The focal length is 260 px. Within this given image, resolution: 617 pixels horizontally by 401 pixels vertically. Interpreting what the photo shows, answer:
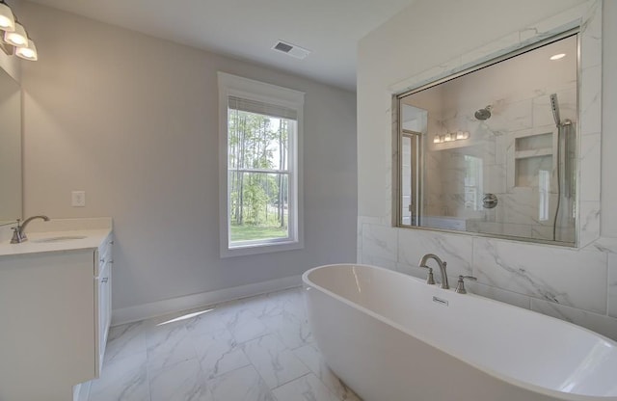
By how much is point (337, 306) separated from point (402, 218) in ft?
3.70

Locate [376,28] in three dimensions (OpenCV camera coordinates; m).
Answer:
(0.62, -1.56, 2.40)

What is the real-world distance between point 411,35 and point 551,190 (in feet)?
4.97

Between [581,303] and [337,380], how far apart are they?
54.0 inches

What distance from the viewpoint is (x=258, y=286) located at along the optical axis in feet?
10.2

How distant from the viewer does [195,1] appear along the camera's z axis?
6.81 ft

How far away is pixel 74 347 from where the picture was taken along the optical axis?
57.2 inches

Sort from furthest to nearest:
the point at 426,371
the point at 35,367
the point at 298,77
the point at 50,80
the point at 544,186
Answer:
the point at 298,77 → the point at 50,80 → the point at 544,186 → the point at 35,367 → the point at 426,371

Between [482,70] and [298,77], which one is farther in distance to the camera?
[298,77]

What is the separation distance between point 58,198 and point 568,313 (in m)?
3.52

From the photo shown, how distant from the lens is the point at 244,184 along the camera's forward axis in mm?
3062

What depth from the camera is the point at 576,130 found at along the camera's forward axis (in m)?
1.38

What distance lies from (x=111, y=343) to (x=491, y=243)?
2.85m

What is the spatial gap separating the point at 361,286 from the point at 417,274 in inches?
17.9

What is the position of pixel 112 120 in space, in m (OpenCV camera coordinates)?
(-1.75, -0.71, 2.36)

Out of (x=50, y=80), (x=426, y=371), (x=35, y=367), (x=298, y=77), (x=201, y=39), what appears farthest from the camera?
(x=298, y=77)

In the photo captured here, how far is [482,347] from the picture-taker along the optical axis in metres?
1.44

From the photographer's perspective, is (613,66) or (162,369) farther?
(162,369)

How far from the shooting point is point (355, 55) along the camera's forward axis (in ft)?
9.43

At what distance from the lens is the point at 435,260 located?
188cm

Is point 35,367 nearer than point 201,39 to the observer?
Yes

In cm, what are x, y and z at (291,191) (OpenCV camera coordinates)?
(-21, -12, 336)

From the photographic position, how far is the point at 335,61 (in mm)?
2992
